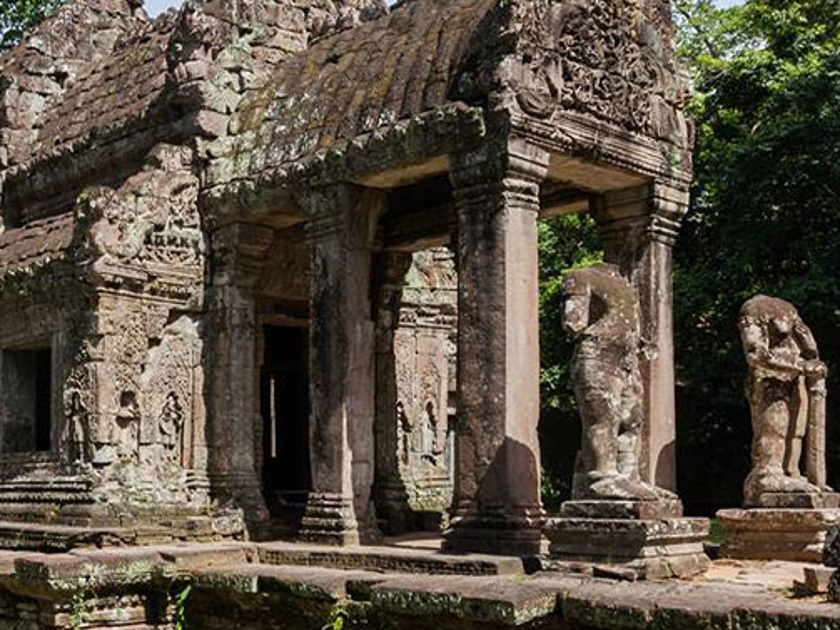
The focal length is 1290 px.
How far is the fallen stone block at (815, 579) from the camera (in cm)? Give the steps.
Edge pixels: (793, 582), (831, 582)
Actual span ≈ 23.2 cm
Span in the image = 831 − 793 = 38 px
Distance = focal length × actual span / span in the image = 1290 × 23.2 / 38 = 787.6 cm
